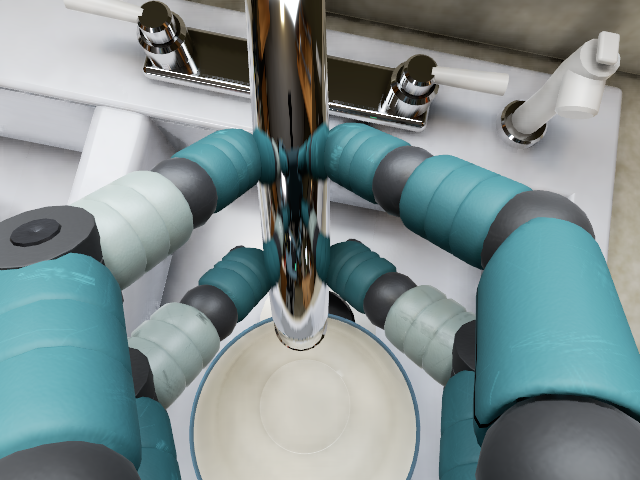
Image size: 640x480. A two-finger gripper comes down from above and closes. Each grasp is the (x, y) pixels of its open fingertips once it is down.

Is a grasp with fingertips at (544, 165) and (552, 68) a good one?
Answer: No

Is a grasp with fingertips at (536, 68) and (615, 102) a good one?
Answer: Yes

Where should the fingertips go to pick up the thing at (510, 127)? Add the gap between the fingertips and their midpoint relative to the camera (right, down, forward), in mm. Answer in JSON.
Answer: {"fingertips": [[526, 56], [627, 110]], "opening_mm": 75, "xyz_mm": [171, -104, 302]}

